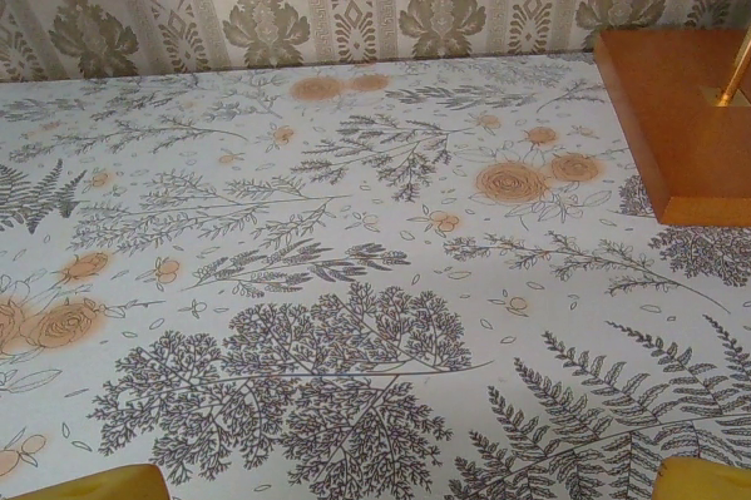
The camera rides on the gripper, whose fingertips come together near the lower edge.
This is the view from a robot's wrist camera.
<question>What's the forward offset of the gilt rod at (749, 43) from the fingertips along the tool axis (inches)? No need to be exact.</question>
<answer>Approximately 10 in.</answer>
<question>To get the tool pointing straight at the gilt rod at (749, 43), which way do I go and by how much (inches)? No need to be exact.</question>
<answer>Shift it 8 in right and 3 in up.</answer>
